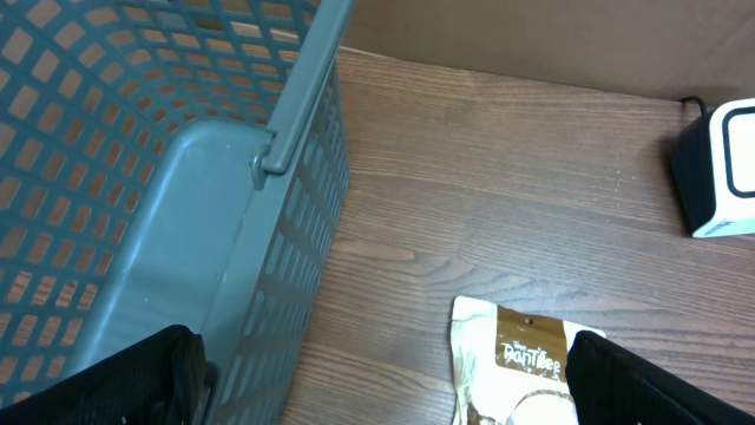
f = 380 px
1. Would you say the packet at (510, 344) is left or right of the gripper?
Right, that's it.
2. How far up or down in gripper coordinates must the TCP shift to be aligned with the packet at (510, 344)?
The gripper should go 20.3 centimetres down.
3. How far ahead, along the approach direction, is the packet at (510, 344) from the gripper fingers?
20.5 centimetres more.
